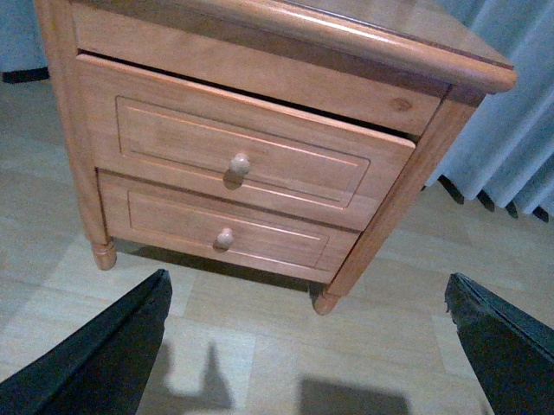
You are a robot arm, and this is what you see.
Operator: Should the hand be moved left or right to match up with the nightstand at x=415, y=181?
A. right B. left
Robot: A
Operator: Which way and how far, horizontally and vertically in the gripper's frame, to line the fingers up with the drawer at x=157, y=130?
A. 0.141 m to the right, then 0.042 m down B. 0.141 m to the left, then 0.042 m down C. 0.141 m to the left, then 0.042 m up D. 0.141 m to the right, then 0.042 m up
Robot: B
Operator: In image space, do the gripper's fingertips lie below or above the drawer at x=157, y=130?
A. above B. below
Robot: B
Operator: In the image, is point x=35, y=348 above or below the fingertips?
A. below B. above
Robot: A
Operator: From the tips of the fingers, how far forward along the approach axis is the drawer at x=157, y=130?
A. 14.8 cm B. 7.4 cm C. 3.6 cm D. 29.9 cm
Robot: D
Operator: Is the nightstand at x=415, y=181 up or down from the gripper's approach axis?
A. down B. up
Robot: A
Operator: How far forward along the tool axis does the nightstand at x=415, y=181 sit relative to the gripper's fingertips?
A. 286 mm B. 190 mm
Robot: A
